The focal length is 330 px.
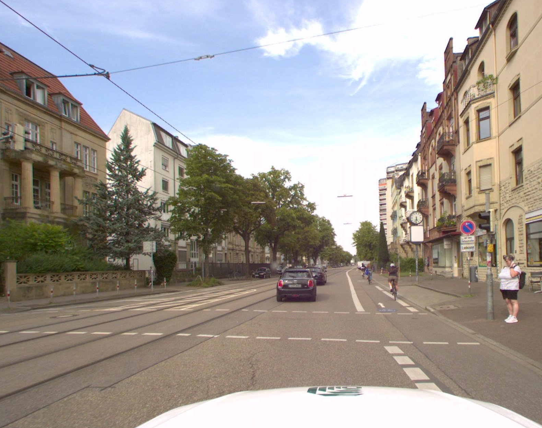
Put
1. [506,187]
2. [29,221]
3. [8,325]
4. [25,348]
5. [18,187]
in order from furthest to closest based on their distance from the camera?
[18,187]
[29,221]
[506,187]
[8,325]
[25,348]

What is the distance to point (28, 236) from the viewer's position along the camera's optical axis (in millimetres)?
22679

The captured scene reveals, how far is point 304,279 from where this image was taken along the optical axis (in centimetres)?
1345

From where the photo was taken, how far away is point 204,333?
301 inches

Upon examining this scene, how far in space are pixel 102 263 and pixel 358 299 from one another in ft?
62.8

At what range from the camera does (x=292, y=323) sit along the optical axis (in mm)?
8573

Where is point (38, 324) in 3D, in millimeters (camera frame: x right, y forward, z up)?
(-6561, 10664, -3214)

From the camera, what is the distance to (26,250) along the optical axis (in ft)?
80.7

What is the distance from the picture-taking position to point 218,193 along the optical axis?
3214 centimetres

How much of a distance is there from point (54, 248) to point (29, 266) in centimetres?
294

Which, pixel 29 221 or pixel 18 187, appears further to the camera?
pixel 18 187

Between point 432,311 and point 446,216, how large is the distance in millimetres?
22721

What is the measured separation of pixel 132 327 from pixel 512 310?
9.65 metres

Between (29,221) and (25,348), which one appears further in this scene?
(29,221)

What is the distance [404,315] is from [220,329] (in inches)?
215

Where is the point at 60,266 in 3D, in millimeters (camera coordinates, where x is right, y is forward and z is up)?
(-12163, 22076, -3240)

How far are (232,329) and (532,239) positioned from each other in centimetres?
1511

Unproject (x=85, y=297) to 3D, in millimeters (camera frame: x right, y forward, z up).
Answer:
(-10413, 20962, -4911)

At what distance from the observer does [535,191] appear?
1389 cm

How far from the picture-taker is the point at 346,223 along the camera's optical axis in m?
63.1

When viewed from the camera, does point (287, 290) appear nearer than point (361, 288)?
Yes

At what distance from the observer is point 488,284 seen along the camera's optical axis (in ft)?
25.3

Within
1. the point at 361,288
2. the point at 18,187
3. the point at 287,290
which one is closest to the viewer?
the point at 287,290
